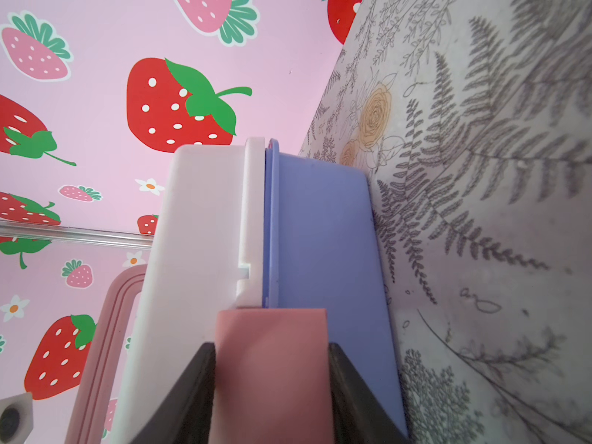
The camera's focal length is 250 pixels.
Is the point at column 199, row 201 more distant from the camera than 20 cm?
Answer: No.
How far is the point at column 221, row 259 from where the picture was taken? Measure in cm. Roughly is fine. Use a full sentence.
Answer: Relative to the camera, the point at column 221, row 259 sits at a depth of 12 cm.
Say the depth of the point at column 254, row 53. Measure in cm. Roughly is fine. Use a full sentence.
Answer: The camera's distance to the point at column 254, row 53 comes out to 29 cm.
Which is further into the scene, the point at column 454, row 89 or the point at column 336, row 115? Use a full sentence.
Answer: Between the point at column 454, row 89 and the point at column 336, row 115, the greater distance from the camera belongs to the point at column 336, row 115.
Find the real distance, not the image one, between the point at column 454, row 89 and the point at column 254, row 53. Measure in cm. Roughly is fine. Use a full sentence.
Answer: The real-world distance between the point at column 454, row 89 and the point at column 254, row 53 is approximately 25 cm.
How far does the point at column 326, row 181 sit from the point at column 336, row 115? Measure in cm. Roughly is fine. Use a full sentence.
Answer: The point at column 326, row 181 lies at a distance from the point at column 336, row 115 of about 12 cm.
